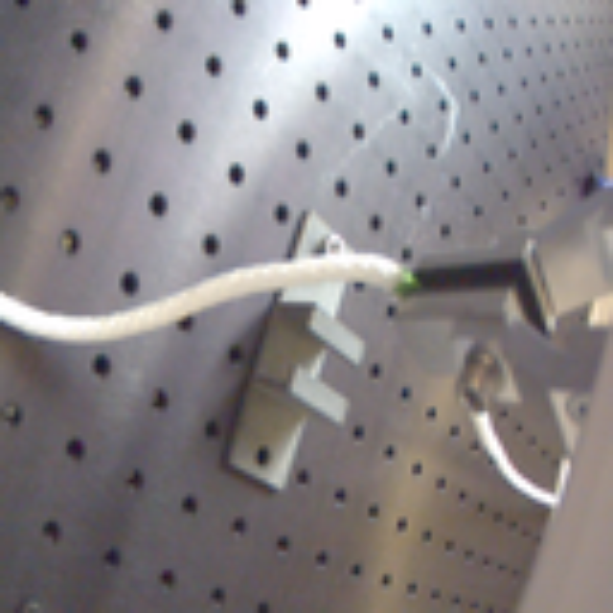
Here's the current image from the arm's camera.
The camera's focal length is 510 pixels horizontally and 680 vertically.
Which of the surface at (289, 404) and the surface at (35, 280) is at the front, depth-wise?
surface at (35, 280)
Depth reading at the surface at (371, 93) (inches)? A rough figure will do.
10
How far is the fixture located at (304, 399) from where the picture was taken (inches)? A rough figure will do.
7
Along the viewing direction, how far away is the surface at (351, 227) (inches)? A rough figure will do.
9
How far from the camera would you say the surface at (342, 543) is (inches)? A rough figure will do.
9
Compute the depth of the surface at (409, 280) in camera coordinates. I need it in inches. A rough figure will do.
5
